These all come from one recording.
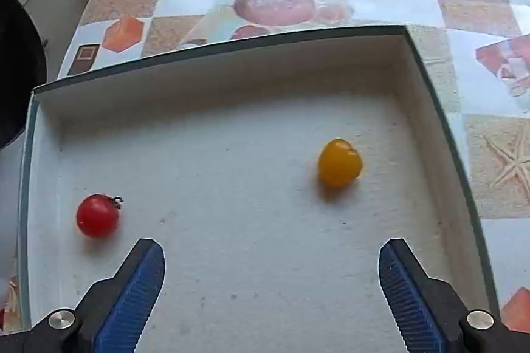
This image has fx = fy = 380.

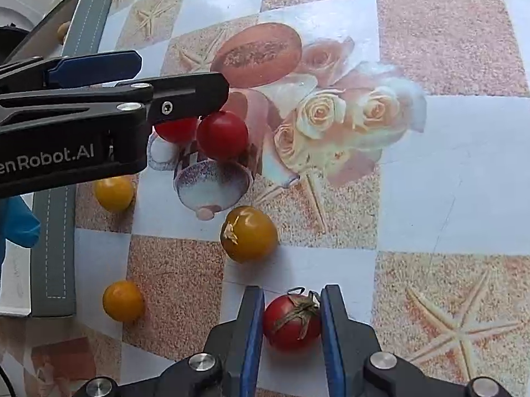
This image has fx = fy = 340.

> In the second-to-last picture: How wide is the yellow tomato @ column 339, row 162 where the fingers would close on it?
About 2.1 centimetres
